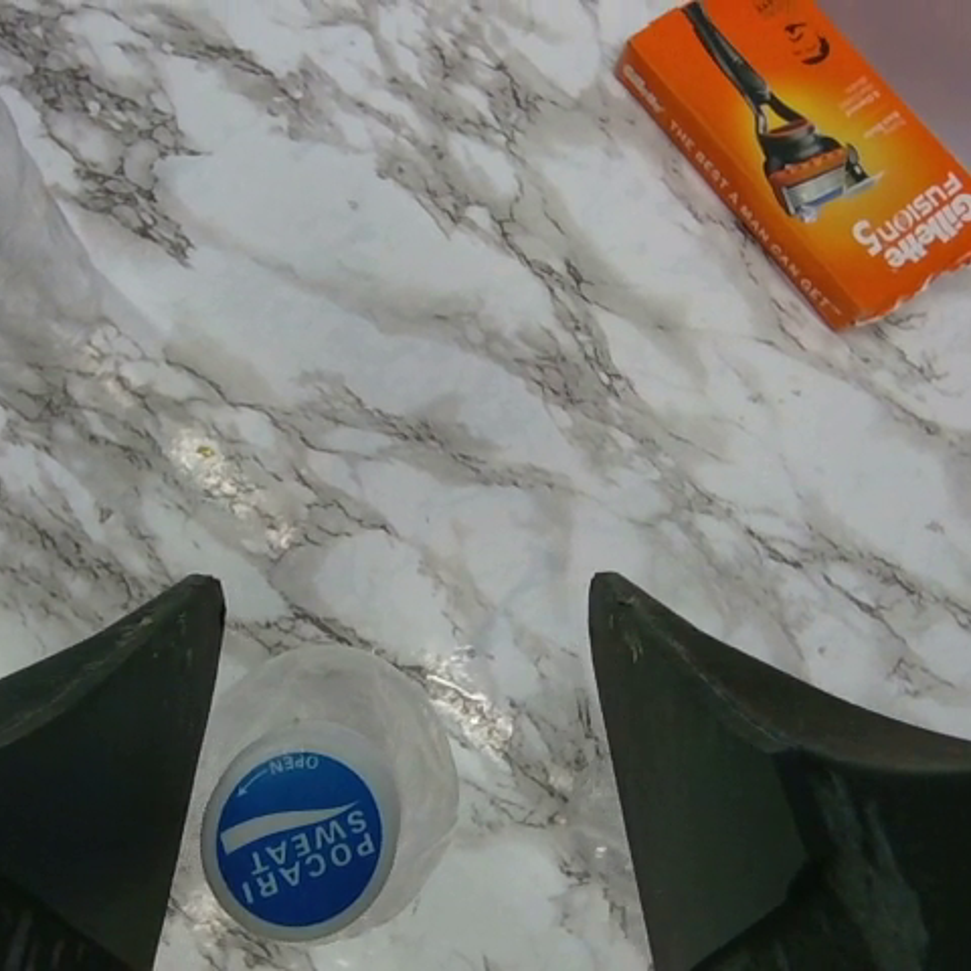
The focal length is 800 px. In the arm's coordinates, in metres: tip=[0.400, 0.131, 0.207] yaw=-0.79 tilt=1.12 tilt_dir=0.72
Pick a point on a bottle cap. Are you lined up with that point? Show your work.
Bottle cap: at (304, 814)
Spot straight below the gripper: (367, 646)
Offset right in the image ≈ -0.017 m
Offset up in the image ≈ -0.035 m
Image right, in the arm's axes = (cos(yaw), sin(yaw)) = (cos(-0.79), sin(-0.79)) = (0.704, -0.710)
Image up, in the arm's axes = (-sin(yaw), cos(yaw)) = (0.710, 0.704)
Move = offset right × image right + offset up × image up = -0.017 × (0.704, -0.710) + (-0.035) × (0.710, 0.704) = (-0.037, -0.013) m
New position = tip + move = (0.400, 0.131) + (-0.037, -0.013) = (0.363, 0.118) m
Distance to move = √((-0.037)² + (-0.013)²) = 0.039 m
Lined up (within 0.02 m)? 0.039 ≥ 0.02, so no
